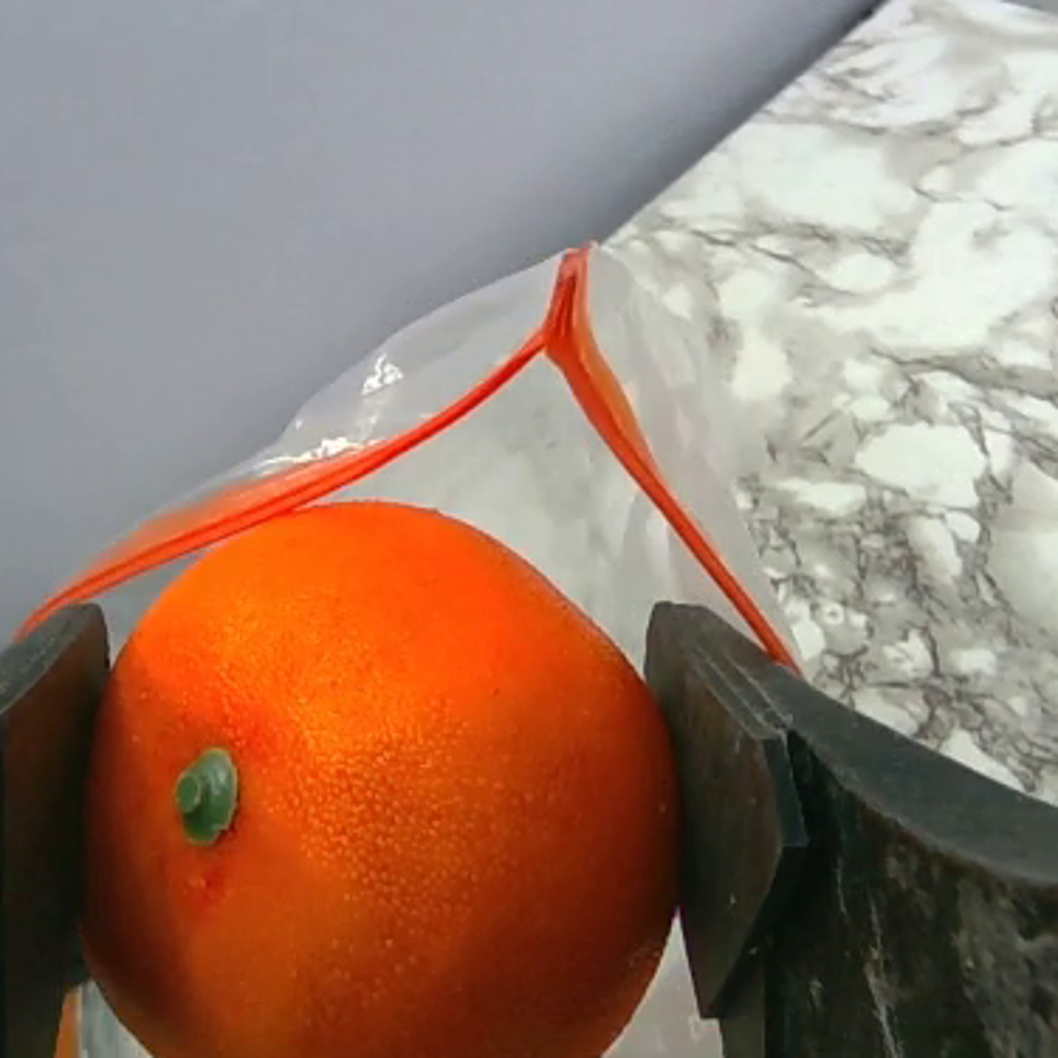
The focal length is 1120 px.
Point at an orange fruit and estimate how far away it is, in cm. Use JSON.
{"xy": [385, 782], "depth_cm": 10.8}
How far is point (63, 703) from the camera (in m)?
0.123
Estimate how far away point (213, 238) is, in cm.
60.9
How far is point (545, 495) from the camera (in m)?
0.577
